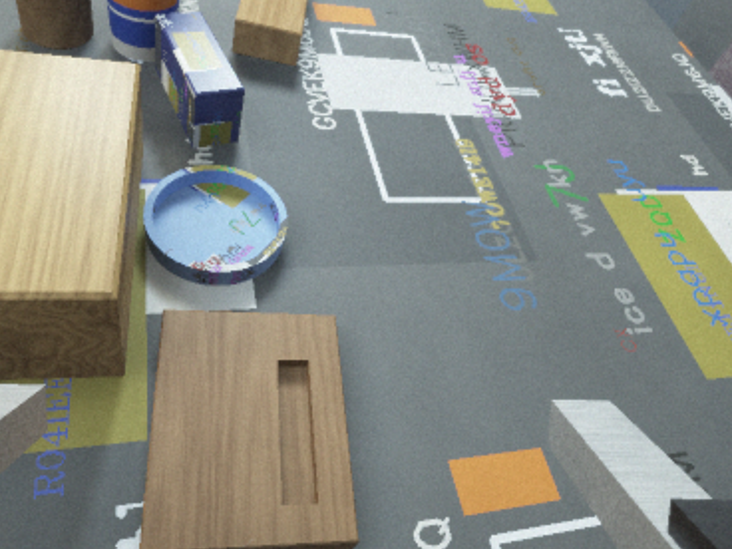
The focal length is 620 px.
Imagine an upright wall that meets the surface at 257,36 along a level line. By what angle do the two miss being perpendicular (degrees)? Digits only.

89

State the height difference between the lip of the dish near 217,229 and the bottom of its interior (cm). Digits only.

0.7

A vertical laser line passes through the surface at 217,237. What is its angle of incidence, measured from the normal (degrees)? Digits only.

0

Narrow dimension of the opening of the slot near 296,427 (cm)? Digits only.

1.0

